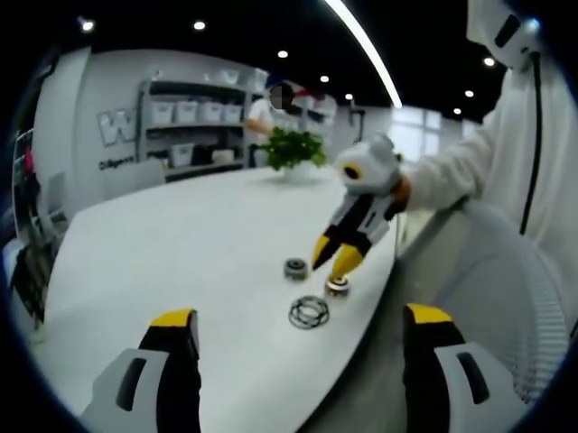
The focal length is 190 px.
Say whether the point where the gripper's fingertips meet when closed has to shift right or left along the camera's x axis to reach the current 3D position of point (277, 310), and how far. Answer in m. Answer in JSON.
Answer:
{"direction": "left", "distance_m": 0.029}

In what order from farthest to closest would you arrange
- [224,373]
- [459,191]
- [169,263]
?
[169,263] → [459,191] → [224,373]

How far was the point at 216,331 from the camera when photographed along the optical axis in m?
0.20

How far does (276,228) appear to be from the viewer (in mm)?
492

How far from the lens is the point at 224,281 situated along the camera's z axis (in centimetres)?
29.3

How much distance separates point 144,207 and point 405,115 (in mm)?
5626

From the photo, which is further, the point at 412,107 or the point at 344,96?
the point at 344,96

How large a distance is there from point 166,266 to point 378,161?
400mm

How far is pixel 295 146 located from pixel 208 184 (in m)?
0.50

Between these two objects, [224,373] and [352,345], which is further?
[352,345]

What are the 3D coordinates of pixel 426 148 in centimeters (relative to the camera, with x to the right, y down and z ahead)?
(336.2, -189.9, 385.5)

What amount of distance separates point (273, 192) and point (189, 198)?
36.7 centimetres

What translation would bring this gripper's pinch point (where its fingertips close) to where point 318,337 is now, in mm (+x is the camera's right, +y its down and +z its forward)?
(24, 87, 94)

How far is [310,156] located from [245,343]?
2.907 ft

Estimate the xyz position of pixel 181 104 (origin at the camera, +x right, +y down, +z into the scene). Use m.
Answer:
(-1.289, -1.322, 1.567)

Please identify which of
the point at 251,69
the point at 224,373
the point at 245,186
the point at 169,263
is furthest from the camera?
the point at 251,69

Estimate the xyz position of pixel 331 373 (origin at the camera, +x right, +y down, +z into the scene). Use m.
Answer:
(0.040, 0.168, 0.163)

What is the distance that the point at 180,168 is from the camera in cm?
193.8

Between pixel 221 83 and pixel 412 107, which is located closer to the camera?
pixel 221 83

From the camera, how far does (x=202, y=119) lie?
1.86 metres

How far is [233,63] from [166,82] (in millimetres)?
1531

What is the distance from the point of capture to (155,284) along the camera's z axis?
0.26 metres

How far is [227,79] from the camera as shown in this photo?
190.5 cm

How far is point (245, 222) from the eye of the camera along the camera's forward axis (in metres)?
0.52

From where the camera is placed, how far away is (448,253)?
0.22m

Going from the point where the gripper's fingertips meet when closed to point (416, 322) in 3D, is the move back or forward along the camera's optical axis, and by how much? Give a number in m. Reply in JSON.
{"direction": "back", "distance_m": 0.040}

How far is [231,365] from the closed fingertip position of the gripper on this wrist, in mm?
135
